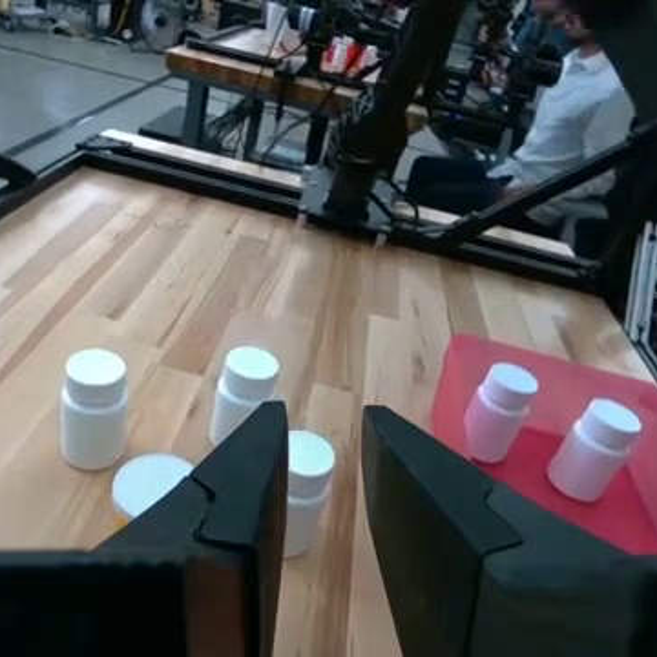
- To come at the carried bottle @ column 499, row 407 from its side facing away from the gripper, should you approach it from its left or right, in the camera's view?
- Right
- To approach the white bottle @ column 592, row 455, should a gripper at the image's centre head right or left in the picture?
- Right
- If the gripper shifted slightly left, as seen from its camera, would its distance to the carried bottle @ column 499, row 407 become smaller or larger?
- Larger
